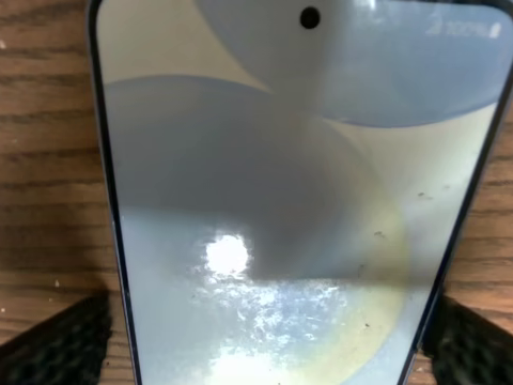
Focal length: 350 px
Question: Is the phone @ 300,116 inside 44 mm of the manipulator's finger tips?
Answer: No

